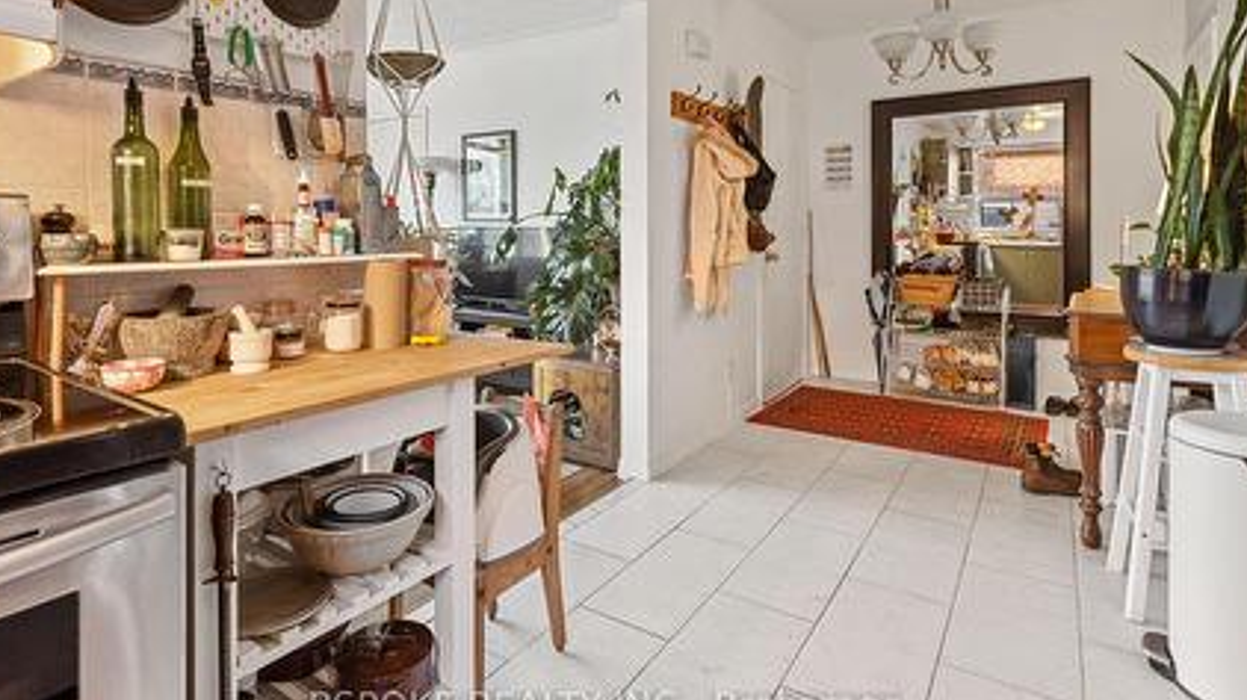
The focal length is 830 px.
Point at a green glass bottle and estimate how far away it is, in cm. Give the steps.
Location: (134, 184)
Edges: (131, 78), (134, 261)
Apparent size = √((134 − 131)² + (261 − 78)²) = 183 px
True size ≈ 33.1 cm
Depth = focal length × true size / apparent size = 830 × 33.1 / 183 = 150.1 cm
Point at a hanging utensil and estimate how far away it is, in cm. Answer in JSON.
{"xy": [226, 604], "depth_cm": 121.8}
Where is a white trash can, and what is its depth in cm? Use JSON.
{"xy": [1245, 568], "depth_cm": 171.1}
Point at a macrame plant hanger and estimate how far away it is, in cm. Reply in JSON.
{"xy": [409, 63], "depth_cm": 205.0}
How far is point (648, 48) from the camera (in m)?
3.04
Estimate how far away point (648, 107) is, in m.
3.04
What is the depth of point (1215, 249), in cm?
217.4
